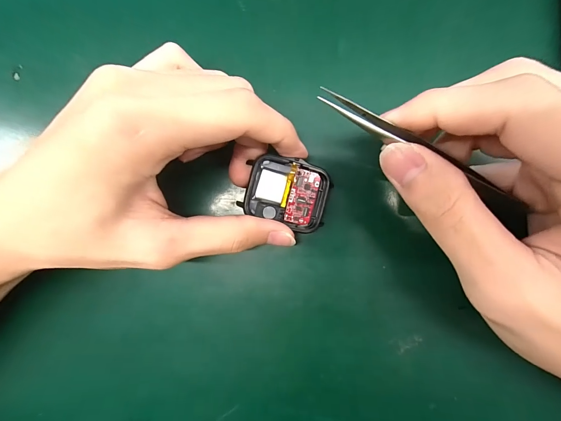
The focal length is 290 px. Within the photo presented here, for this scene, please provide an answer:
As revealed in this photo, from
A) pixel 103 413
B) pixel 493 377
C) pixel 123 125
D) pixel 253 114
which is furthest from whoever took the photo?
pixel 103 413

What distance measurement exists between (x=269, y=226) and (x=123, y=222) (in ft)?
0.218

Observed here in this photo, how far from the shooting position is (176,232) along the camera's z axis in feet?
0.432

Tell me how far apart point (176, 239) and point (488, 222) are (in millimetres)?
125

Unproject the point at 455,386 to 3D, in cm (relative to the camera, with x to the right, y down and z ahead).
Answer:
(9.4, 9.4, 15.5)

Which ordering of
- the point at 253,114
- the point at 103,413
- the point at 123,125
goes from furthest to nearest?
the point at 103,413, the point at 253,114, the point at 123,125

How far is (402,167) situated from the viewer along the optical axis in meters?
0.116

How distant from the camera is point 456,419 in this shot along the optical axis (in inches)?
6.09

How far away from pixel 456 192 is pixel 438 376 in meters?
0.113

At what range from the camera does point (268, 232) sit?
0.148m

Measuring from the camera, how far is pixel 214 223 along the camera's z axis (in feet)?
0.457

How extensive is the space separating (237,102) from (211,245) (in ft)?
0.217

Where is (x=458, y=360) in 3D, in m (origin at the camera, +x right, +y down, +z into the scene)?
(0.095, 0.081, 0.155)

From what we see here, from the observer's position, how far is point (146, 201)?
4.99 inches

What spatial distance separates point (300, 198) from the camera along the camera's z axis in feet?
0.525

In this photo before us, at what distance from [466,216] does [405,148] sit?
33 mm

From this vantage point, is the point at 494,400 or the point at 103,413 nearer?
the point at 494,400

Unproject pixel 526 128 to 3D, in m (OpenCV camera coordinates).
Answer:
(0.073, -0.025, 0.086)

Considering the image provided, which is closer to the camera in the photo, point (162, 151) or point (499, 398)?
point (162, 151)

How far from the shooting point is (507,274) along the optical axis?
97 millimetres

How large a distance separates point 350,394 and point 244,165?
5.53 inches

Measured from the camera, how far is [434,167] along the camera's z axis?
0.360 ft

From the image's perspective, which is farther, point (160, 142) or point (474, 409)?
point (474, 409)
